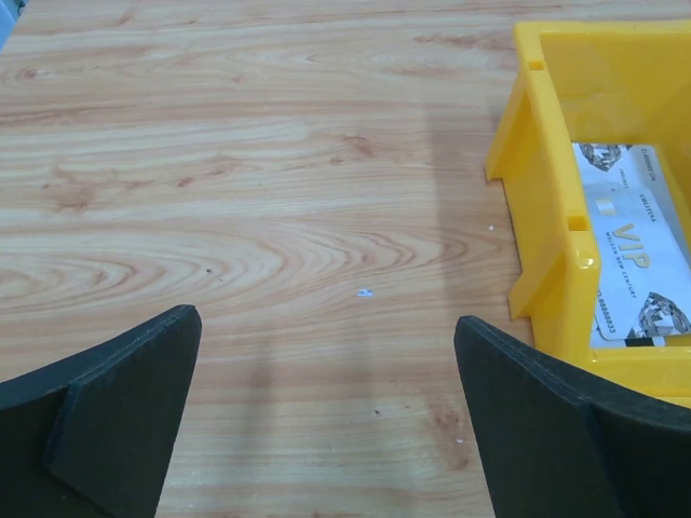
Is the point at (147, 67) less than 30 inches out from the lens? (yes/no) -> Yes.
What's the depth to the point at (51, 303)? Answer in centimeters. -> 24.5 centimeters.
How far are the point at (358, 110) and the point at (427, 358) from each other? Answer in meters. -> 0.178 meters.
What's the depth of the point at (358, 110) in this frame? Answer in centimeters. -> 31.9 centimeters.
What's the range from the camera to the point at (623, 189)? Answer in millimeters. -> 267 millimeters.
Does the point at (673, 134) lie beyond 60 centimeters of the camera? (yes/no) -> No.
